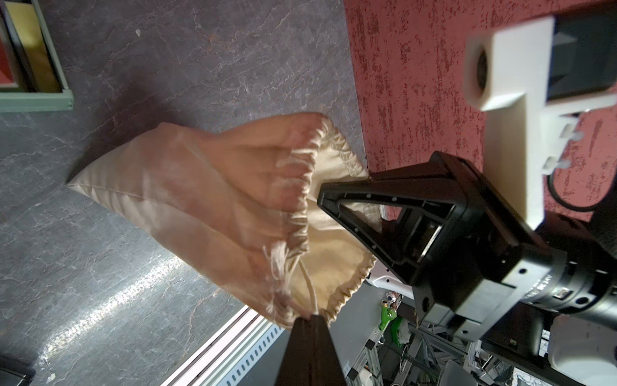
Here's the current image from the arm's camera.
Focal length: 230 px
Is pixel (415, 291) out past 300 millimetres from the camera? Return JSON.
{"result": false}

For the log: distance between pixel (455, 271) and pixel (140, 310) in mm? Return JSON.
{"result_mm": 396}

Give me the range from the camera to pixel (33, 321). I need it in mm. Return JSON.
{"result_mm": 261}

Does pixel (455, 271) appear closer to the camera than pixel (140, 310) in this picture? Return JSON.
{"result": true}

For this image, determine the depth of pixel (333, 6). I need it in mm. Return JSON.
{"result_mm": 527}

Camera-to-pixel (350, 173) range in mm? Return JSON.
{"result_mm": 149}

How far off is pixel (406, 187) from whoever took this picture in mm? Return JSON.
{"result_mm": 136}

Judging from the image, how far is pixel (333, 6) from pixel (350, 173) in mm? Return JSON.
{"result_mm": 535}

